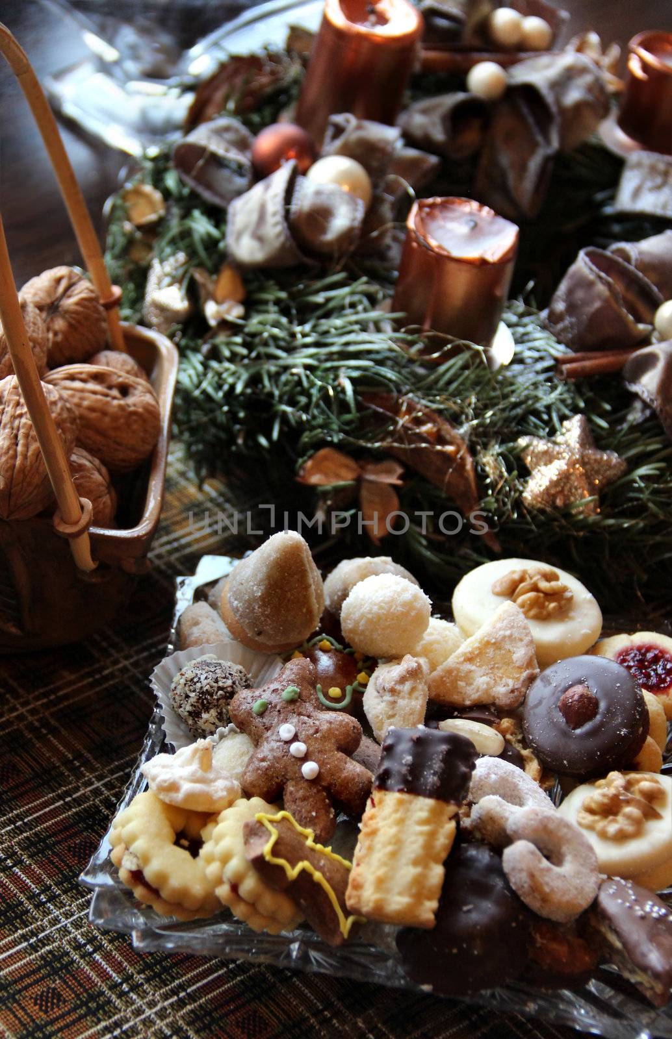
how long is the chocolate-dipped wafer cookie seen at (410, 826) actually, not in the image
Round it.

~5 cm

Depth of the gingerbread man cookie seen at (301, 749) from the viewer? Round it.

~40 cm

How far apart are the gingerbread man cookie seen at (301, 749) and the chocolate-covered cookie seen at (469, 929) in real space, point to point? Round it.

~7 cm

